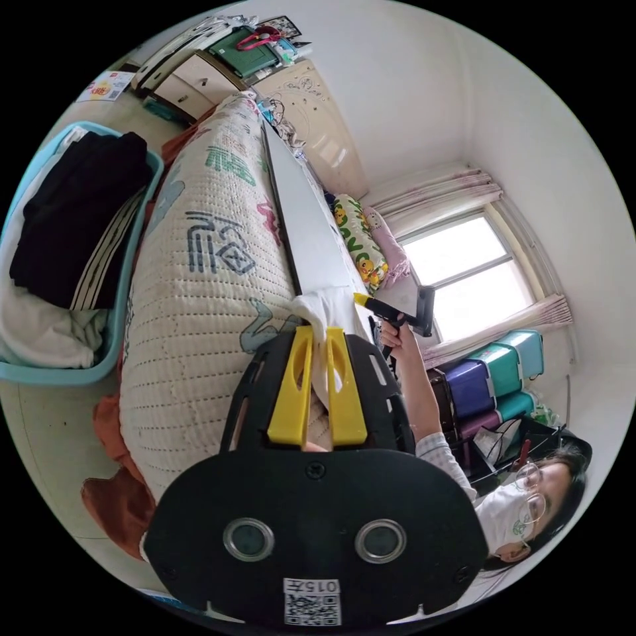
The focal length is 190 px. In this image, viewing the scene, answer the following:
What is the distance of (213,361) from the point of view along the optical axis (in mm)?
130

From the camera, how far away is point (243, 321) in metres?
0.16

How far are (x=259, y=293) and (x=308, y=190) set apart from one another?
100.7 cm

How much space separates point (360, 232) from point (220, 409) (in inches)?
86.78

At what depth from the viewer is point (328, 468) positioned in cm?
4.6

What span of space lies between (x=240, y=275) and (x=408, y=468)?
20.2 centimetres

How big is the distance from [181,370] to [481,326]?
3.01m

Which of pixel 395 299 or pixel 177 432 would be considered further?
pixel 395 299

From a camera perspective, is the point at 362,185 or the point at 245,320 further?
the point at 362,185

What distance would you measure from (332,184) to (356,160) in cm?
53.7

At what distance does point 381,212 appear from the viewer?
2.55 m

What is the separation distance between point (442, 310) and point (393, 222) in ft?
4.98

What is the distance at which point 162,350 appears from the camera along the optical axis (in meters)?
0.11

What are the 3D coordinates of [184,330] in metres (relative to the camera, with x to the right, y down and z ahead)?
(-0.108, 0.005, 0.125)

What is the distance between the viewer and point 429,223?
2.39m

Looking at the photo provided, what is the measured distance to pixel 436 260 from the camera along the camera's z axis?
2.53m

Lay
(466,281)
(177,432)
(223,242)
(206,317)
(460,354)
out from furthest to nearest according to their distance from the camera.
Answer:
(466,281) → (460,354) → (223,242) → (206,317) → (177,432)

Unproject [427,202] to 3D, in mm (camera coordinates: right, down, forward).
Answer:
(1696, -1902, 2262)

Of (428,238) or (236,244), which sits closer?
(236,244)

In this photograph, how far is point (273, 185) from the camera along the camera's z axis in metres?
0.38

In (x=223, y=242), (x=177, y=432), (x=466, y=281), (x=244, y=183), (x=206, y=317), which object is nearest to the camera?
(x=177, y=432)

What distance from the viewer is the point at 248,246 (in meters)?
0.21

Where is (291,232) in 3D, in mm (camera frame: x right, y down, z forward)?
(-56, -177, 334)
